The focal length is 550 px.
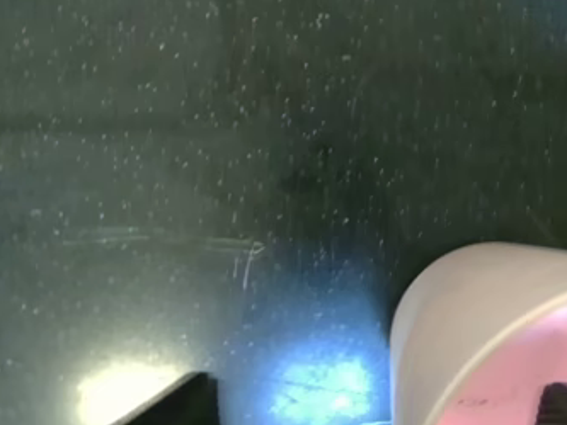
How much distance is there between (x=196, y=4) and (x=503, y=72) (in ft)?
0.270

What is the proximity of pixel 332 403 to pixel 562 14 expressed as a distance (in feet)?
0.416

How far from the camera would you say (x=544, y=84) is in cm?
14.7

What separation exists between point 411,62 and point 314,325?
0.077m

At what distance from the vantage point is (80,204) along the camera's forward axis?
0.493 feet

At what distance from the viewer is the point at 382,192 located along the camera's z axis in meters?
0.151

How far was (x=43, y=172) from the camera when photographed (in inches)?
5.87

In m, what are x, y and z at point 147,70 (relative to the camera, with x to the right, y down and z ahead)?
(-0.033, -0.035, 0.146)

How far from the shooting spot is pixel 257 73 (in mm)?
146

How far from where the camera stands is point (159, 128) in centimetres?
14.8

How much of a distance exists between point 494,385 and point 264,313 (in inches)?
2.86

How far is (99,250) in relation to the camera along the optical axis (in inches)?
5.98

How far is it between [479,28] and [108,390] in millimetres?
142

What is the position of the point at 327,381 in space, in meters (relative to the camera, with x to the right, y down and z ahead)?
(0.013, 0.049, 0.157)

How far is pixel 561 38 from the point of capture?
0.145 metres

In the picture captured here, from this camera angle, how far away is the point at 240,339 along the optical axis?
6.13 inches

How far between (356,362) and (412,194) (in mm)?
51

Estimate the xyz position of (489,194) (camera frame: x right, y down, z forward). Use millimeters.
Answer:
(58, -5, 151)
